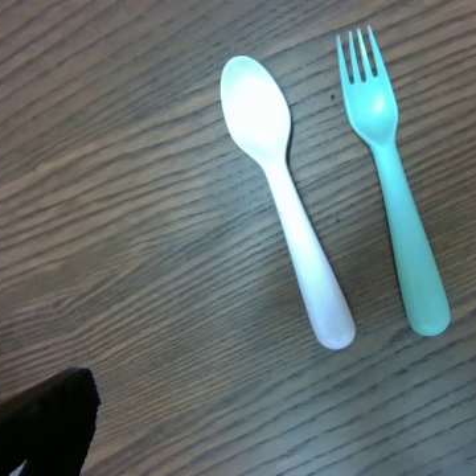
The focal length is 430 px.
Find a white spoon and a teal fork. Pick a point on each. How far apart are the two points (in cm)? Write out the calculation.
White spoon: pixel (258, 118), depth: about 21.8 cm
Teal fork: pixel (366, 91), depth: about 21.6 cm
Gap across the image: about 5.6 cm
Depth gap = 21.8 - 21.6 = 0.2 cm
Distance = sqrt(gap across the image^2 + depth gap^2) = sqrt(5.6^2 + 0.2^2) = 5.6 cm
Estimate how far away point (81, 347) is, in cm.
24.8
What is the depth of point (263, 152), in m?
0.22
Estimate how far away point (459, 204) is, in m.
0.22
